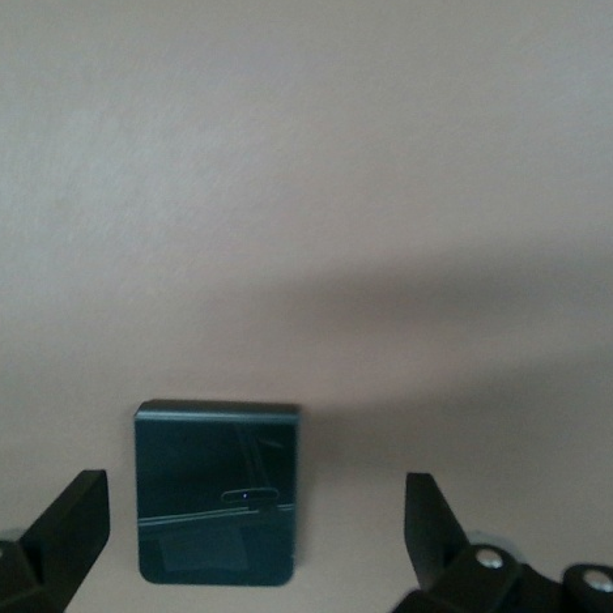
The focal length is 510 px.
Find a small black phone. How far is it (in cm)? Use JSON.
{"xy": [216, 496], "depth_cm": 22.5}
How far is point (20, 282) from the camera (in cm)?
22.9
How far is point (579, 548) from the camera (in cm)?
24.4
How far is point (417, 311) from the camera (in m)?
0.229
